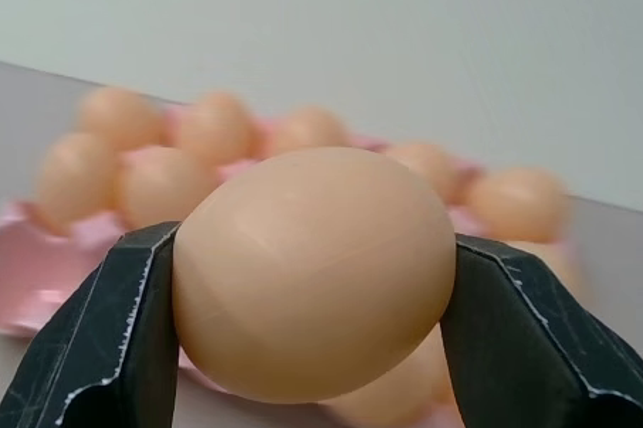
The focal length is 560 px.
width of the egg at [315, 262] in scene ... 0.043 m
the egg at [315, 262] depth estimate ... 0.079 m
